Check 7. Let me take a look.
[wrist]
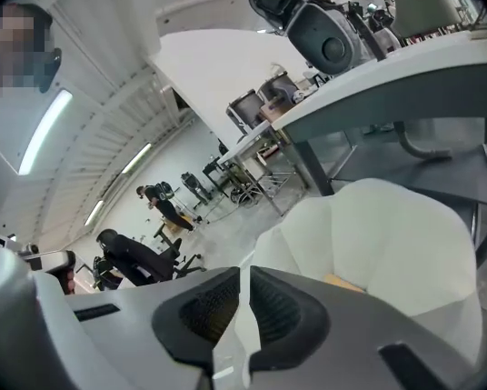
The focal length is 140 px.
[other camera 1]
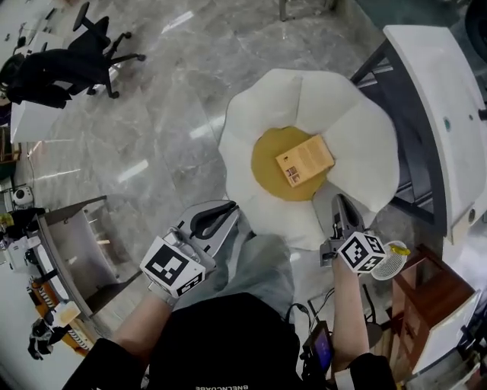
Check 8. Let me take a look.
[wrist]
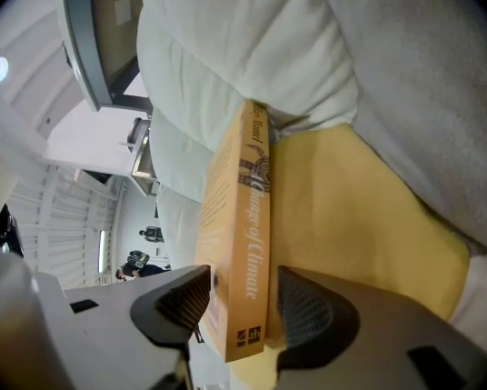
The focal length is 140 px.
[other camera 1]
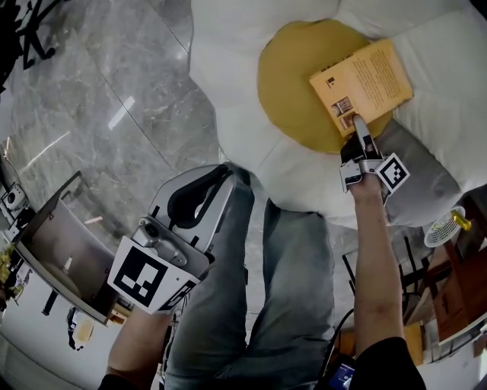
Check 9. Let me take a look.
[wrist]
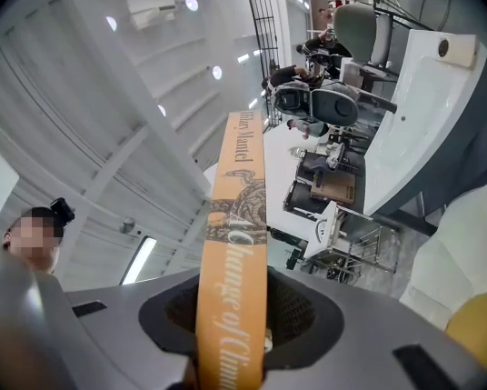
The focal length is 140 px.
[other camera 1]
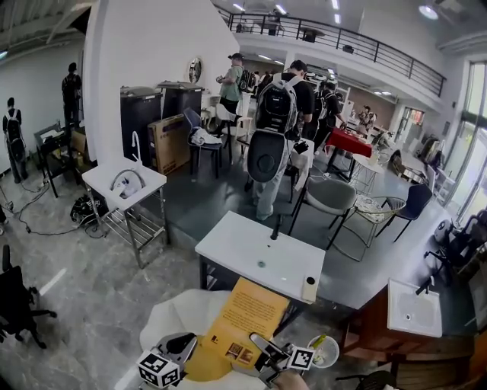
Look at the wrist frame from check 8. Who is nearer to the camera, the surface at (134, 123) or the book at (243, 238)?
book at (243, 238)
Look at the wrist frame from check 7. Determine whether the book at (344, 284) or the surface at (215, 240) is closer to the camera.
book at (344, 284)
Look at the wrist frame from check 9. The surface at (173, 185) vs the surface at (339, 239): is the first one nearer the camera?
No
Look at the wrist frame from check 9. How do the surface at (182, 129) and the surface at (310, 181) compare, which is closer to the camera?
surface at (310, 181)
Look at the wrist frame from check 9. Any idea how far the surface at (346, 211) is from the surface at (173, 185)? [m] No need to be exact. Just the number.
2.4
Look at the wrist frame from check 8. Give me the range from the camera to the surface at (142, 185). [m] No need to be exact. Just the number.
1.2
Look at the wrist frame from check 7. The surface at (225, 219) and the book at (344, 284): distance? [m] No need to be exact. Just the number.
2.1
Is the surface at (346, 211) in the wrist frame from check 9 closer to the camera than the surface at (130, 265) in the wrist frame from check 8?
Yes
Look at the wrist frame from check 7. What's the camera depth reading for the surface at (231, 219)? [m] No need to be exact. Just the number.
2.2
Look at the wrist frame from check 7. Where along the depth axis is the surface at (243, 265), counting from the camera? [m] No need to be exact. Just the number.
1.2
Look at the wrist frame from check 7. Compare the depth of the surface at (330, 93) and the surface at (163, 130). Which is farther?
surface at (163, 130)
